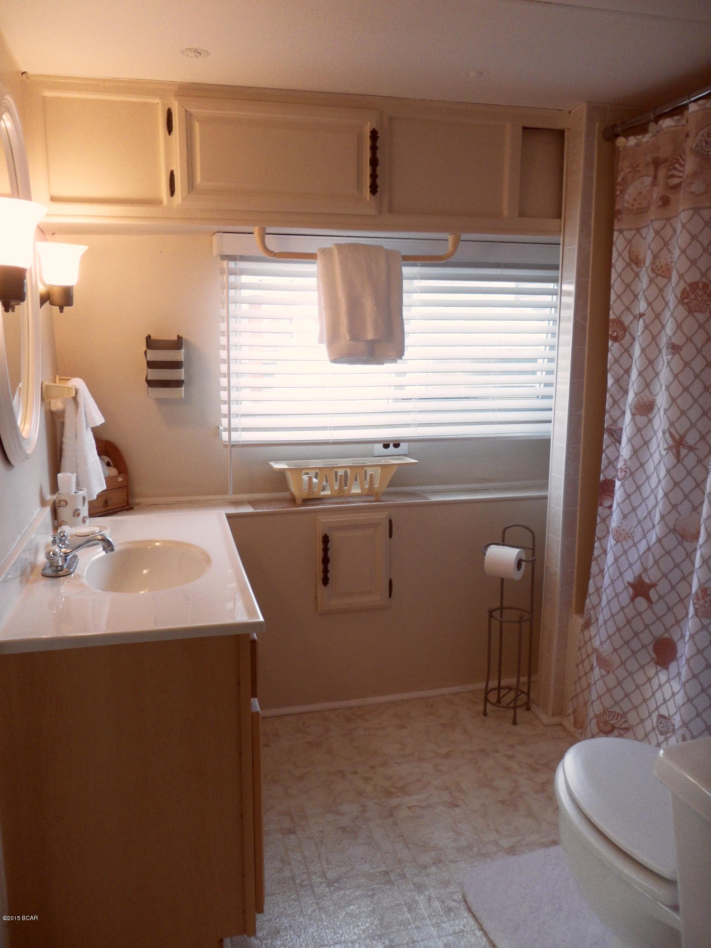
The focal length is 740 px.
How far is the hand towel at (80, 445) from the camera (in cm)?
236.5
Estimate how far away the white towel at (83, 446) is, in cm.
236.5
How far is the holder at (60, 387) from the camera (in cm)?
233.5
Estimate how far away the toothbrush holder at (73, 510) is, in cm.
232.8
